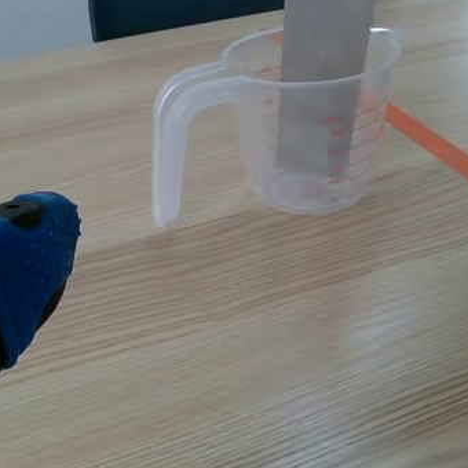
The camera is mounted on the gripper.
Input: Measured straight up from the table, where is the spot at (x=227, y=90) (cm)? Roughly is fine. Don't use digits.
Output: Eight centimetres.
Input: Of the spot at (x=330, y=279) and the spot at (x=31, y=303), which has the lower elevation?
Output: The spot at (x=330, y=279).
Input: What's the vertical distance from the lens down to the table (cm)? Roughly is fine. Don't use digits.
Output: Nineteen centimetres.
